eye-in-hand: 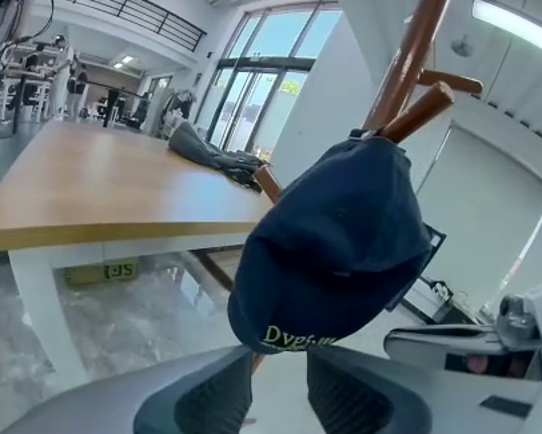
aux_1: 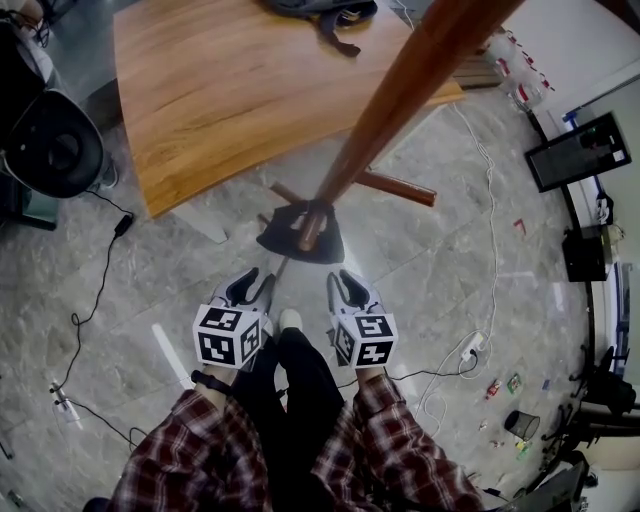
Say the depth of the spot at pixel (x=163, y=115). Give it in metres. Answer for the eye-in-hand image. 5.25 metres.
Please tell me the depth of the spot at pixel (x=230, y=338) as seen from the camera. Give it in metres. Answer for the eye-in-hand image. 1.01 metres.
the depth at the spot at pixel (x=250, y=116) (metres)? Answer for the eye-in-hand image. 4.41 metres.
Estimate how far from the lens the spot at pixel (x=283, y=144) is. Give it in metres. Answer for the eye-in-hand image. 3.48 metres.
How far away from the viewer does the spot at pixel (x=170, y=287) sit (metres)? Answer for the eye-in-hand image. 1.17 metres.
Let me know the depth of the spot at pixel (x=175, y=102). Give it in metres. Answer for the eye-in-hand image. 5.10 metres.
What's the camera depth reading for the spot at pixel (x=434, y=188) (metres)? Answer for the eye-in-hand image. 2.31 metres.
